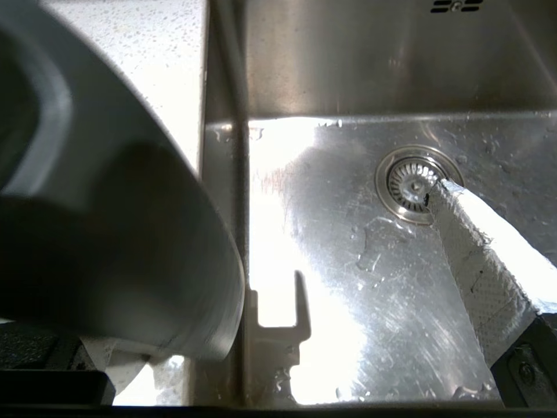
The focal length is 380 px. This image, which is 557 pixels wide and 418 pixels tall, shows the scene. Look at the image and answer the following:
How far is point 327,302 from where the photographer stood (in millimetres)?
449

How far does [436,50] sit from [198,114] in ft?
0.993

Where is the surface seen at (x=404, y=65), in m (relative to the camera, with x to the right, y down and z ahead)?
(0.147, -0.169, 0.453)

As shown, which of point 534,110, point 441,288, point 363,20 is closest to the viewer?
point 363,20

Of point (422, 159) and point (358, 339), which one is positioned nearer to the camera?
point (358, 339)

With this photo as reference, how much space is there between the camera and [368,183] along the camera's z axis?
506 millimetres

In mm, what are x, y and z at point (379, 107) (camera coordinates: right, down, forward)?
(136, -137, 523)

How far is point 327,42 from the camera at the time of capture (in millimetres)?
415

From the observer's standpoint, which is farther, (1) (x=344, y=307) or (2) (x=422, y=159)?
(2) (x=422, y=159)

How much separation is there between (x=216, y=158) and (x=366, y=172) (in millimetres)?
254

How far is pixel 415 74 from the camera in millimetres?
468

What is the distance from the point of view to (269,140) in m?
0.515

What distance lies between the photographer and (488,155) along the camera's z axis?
527 millimetres

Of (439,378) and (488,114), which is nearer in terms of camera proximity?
(439,378)

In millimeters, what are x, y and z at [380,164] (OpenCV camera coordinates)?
(136, -60, 516)

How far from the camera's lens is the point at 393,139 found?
0.530 metres

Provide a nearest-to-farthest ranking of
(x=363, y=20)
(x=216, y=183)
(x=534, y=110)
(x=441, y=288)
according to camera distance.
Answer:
1. (x=216, y=183)
2. (x=363, y=20)
3. (x=441, y=288)
4. (x=534, y=110)

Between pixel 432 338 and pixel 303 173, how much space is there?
0.252m

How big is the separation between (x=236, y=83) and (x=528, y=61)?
343mm

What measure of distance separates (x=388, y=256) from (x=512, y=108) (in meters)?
0.278

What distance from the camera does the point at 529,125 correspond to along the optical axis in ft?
1.776

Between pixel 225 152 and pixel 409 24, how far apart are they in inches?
9.18

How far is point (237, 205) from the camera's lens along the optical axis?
1.491 feet
